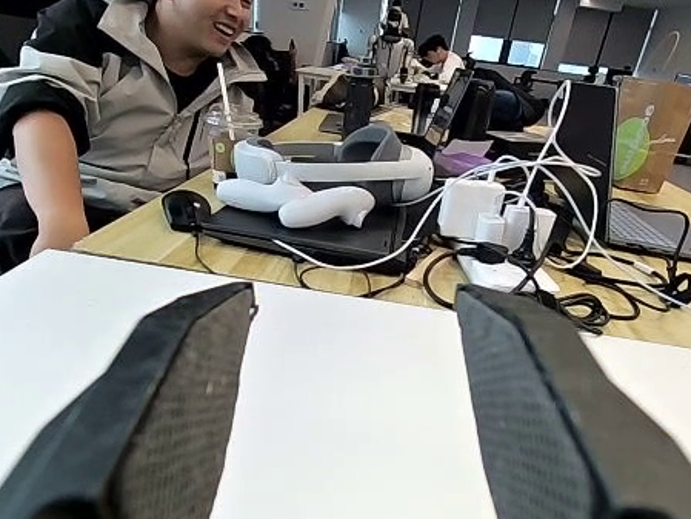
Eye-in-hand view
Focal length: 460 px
**Question:** Give me the depth of point (391, 512). In centimeters, please.
**Answer:** 27.6 cm

**Question:** Where along the depth axis is point (94, 82), counting from the camera in centimeters?
**Answer:** 85.8 cm

**Question:** What's the z-distance of point (564, 341) from the camera in centimeters?
**Answer:** 6.6 cm

**Question:** Tell me the distance from the viewpoint to point (297, 233). In centimeters, please.
**Answer:** 63.0 cm

**Question:** Work out how far point (636, 164) is from the camera's viewpoint. In centimeters, please.
**Answer:** 122.5 cm

**Question:** Which sits closer to the camera, point (111, 83) or point (237, 296), in this frame?
**Answer:** Point (237, 296)

